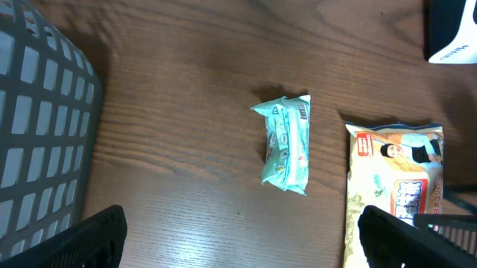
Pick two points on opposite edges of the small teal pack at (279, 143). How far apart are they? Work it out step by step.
Physical span ≈ 10.6 cm
Edge pixels: (278, 187), (281, 97)
Apparent span = √((281 - 278)² + (187 - 97)²) = 90 px
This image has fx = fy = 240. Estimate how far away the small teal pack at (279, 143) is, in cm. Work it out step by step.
Depth = focal length · physical span / apparent span = 240 · 10.6 / 90 = 28.3 cm
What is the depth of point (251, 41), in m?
0.328
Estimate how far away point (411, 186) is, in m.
0.287
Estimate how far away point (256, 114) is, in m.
0.322
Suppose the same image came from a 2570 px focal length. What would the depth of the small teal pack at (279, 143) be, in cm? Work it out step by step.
Depth = focal length · physical span / apparent span = 2570 · 10.6 / 90 = 302.7 cm
